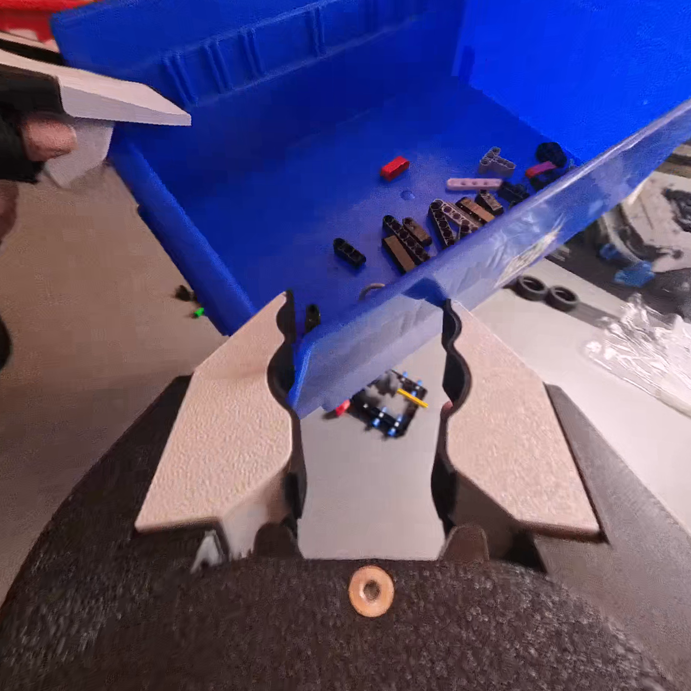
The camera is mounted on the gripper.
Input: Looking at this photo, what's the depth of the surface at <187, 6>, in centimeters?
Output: It's 19.0 centimeters away.
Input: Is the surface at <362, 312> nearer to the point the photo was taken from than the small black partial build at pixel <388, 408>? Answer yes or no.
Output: yes
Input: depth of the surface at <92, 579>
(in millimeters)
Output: Looks like 59 millimeters.
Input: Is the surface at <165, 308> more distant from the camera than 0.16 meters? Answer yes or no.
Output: yes
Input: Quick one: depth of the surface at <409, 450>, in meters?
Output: Estimated at 0.320 meters.
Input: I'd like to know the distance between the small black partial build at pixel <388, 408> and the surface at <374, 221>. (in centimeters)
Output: I get 17.6 centimeters.
